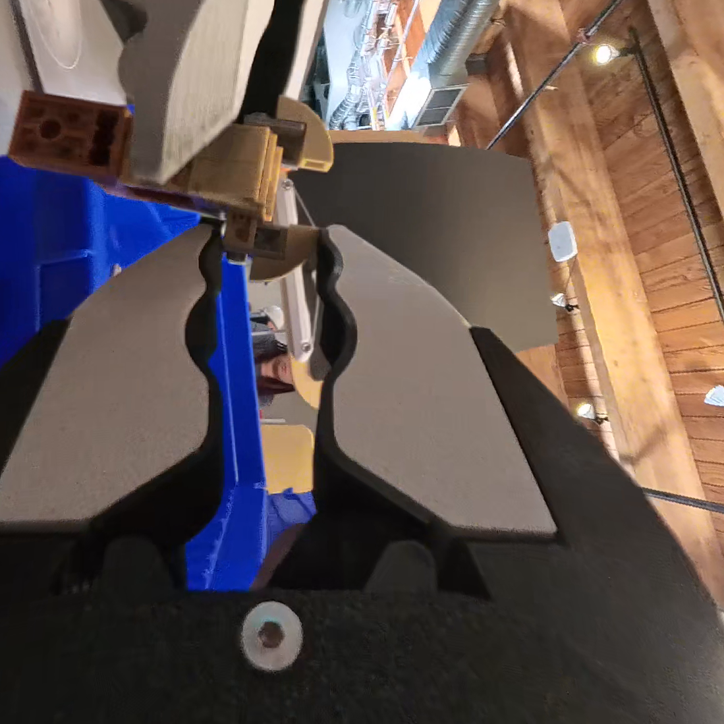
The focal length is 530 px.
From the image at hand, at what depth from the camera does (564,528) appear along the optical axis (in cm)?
7.4

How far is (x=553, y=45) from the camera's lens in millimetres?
3820

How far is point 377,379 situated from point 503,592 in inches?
1.28

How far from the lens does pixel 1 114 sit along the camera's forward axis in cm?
20.8

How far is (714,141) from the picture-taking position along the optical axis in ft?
8.491

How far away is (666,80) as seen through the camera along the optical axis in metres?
3.207

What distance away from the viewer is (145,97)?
8.2 cm

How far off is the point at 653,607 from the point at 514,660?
0.066 feet

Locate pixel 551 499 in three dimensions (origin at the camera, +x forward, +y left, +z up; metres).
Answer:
(0.076, -0.022, -0.015)

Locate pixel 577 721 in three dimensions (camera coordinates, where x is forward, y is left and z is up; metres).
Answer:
(0.056, -0.017, -0.029)

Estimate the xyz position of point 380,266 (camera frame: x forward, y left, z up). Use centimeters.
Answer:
(11.2, -0.2, 2.2)

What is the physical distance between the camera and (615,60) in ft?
11.554

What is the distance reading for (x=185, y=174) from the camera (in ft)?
0.353

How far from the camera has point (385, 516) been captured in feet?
0.243
